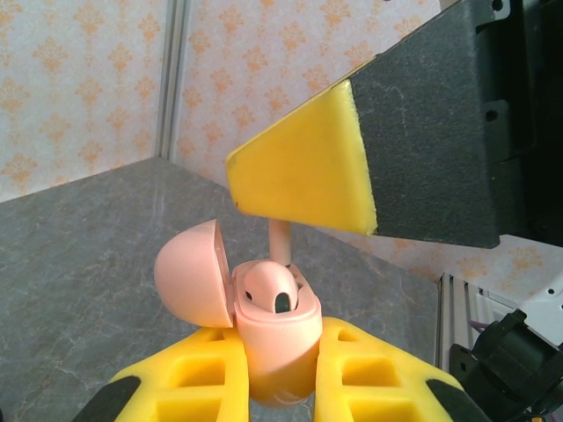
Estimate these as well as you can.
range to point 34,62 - 54.9 cm.
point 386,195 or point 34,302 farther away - Point 34,302.
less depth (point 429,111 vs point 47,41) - Point 429,111.
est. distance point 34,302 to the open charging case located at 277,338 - 45.7 cm.
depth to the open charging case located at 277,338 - 7.3 cm.
